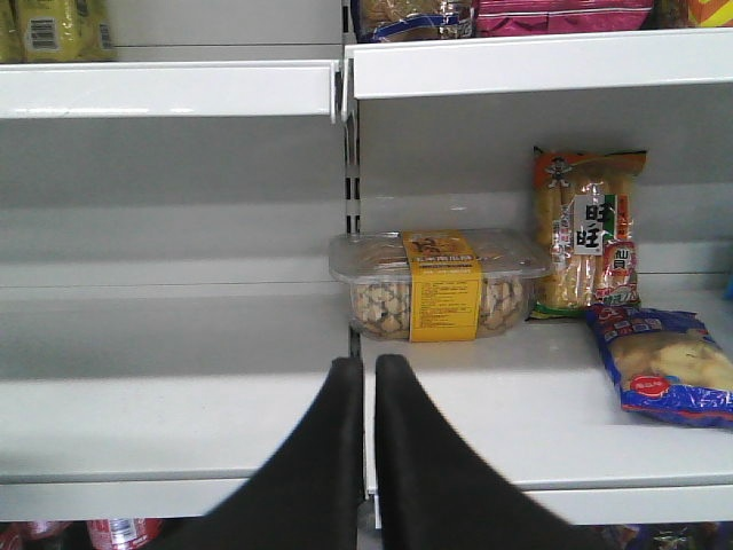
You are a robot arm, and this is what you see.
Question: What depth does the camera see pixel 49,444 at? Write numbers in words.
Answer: nineteen inches

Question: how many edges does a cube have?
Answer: twelve edges

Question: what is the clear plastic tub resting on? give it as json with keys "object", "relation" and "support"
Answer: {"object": "clear plastic tub", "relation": "on", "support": "white shelf"}

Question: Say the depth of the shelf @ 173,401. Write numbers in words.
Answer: twenty-one inches

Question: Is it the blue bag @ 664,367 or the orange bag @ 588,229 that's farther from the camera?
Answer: the orange bag

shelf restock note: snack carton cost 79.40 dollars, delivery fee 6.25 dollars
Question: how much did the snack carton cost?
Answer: the snack carton cost 79.40 dollars.

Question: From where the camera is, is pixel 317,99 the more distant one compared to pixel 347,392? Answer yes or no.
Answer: yes

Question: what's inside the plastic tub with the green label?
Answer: the label is yellow-orange, not green; it holds small tan nut-like pieces

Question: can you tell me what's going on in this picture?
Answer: a dark gripper is in front of white store shelves holding a few packaged snacks, with the left part of the middle shelf empty.

